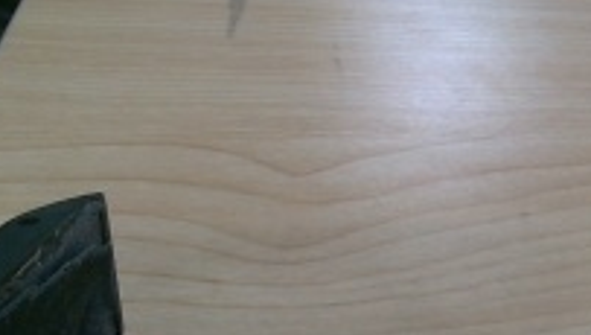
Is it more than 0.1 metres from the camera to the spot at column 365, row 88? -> yes
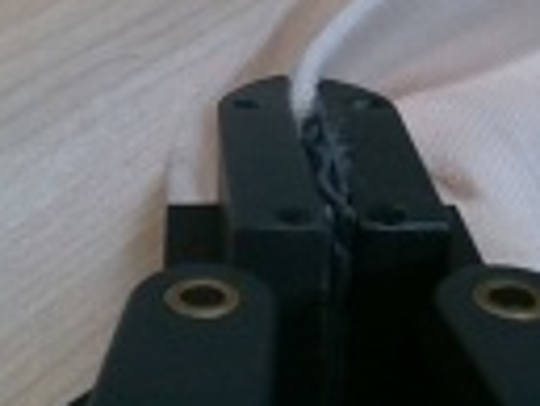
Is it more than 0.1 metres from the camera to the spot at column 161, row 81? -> yes
